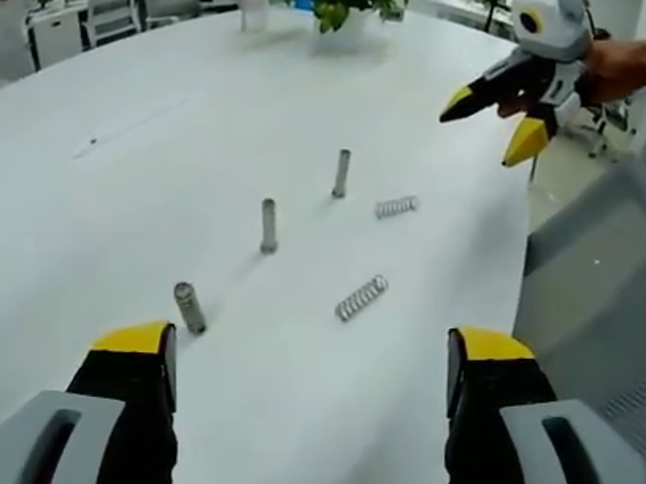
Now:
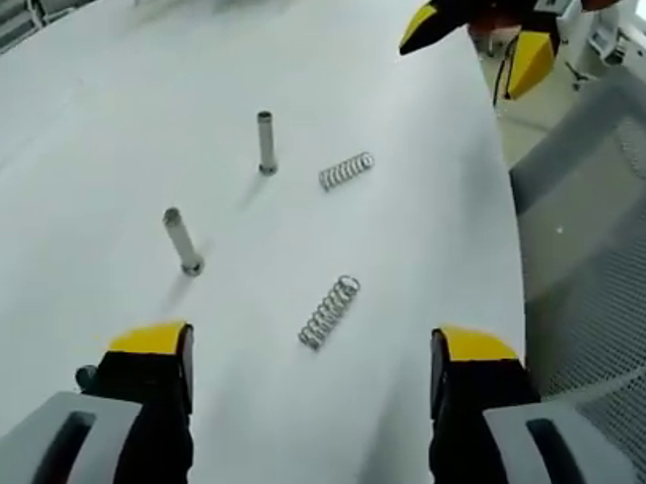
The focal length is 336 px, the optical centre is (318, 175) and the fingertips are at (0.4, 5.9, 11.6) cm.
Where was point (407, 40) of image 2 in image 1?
[446, 111]
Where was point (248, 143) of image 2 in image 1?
[327, 171]
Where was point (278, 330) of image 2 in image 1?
[319, 304]
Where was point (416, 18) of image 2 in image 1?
[456, 95]
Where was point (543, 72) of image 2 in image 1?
[536, 149]
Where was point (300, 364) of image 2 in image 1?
[332, 331]
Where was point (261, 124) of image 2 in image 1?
[341, 158]
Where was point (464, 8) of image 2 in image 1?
[495, 92]
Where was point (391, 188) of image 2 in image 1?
[428, 226]
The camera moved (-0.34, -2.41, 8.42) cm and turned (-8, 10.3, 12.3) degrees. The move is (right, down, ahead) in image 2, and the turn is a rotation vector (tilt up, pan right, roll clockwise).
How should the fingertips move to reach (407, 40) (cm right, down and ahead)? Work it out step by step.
Match in image 1: (446, 111)
Lens distortion: too large to triangulate
Depth by eye ~ 24.1 cm
Right of the camera ~ 6.9 cm
Down from the camera ~ -10.6 cm
Offset = (right, down, depth) - fingertips = (6.9, -10.6, 24.1) - (0.4, 5.9, 11.6) = (6.5, -16.5, 12.5) cm
Is that point where the fingertips would close? no
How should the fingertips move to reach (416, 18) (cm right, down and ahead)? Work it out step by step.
Match in image 1: (456, 95)
Lens distortion: too large to triangulate
Depth by eye ~ 23.9 cm
Right of the camera ~ 7.8 cm
Down from the camera ~ -12.6 cm
Offset = (right, down, depth) - fingertips = (7.8, -12.6, 23.9) - (0.4, 5.9, 11.6) = (7.4, -18.5, 12.3) cm
Is that point where the fingertips would close? no
